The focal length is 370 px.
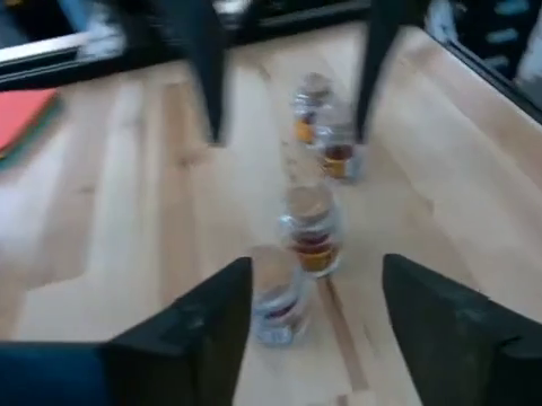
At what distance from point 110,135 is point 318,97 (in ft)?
0.771

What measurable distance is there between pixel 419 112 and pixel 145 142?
11.05 inches

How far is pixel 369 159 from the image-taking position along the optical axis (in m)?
0.323

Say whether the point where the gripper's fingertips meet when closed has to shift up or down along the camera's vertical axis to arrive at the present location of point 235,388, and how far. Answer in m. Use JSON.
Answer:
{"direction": "down", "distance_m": 0.021}

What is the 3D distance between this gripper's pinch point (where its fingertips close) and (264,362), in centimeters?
13.2

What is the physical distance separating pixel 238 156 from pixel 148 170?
0.286ft

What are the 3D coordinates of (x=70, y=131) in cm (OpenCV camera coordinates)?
(-22.5, -8.1, 41.7)

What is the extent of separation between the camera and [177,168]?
34.8cm

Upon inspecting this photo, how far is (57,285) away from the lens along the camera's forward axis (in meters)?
0.274

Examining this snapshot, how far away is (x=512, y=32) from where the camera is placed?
21.28 inches

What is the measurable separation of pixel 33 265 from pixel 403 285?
300 millimetres

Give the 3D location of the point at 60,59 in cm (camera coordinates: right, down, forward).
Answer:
(-29.9, -20.5, 52.7)

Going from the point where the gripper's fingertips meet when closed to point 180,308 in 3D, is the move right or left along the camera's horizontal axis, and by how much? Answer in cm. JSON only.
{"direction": "left", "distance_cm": 3.1}

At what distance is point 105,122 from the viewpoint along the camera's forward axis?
0.421 metres

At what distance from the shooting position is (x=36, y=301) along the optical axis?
0.267 m

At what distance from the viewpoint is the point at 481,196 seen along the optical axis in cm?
27.8

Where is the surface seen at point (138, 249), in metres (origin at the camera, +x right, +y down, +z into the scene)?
(-0.103, 0.036, 0.287)

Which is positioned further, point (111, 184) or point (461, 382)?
point (111, 184)

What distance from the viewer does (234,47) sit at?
1.663 ft

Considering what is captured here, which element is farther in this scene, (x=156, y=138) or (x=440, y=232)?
(x=156, y=138)

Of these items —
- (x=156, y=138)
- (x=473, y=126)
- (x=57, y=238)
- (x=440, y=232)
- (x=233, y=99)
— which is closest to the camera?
(x=440, y=232)

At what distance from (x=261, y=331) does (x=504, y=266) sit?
16.6 cm

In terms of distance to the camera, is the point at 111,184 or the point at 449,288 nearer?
the point at 449,288

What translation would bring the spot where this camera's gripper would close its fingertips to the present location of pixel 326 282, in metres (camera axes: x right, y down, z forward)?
(0.024, 0.034, 0.137)

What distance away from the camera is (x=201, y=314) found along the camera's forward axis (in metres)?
0.068

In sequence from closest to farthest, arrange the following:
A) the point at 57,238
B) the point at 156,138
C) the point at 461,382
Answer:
the point at 461,382 → the point at 57,238 → the point at 156,138

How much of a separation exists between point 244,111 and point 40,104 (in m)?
0.245
